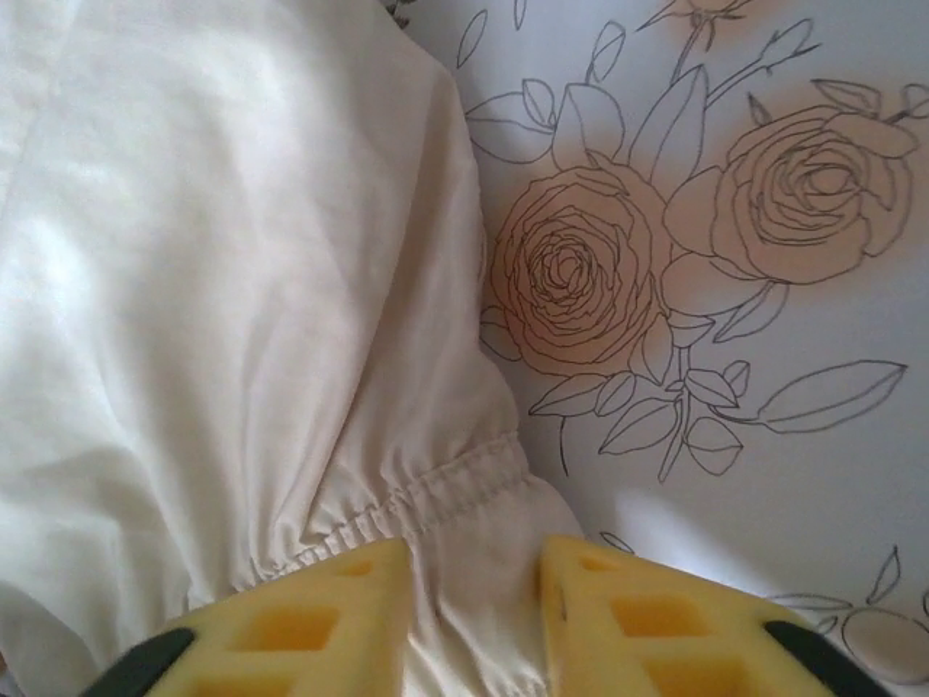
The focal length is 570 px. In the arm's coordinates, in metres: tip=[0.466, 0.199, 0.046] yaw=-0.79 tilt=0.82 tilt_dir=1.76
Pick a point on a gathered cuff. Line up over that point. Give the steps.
Gathered cuff: at (420, 503)
Going straight down, the gripper lands at: (504, 550)
Offset right in the picture: about -0.015 m
Offset up in the picture: about 0.006 m
Picture right, in the arm's axes = (cos(yaw), sin(yaw)) = (cos(-0.79), sin(-0.79)) = (0.704, -0.710)
Picture up, in the arm's axes = (-sin(yaw), cos(yaw)) = (0.710, 0.704)
Move = offset right * picture right + offset up * picture up = -0.015 * (0.704, -0.710) + 0.006 * (0.710, 0.704) = (-0.006, 0.015) m
Target = tip + move = (0.466, 0.199) + (-0.006, 0.015) = (0.460, 0.214) m
Distance to move = sqrt((-0.006)^2 + 0.015^2) = 0.016 m
Lined up before moving (within 0.02 m)? 0.016 < 0.02, so yes
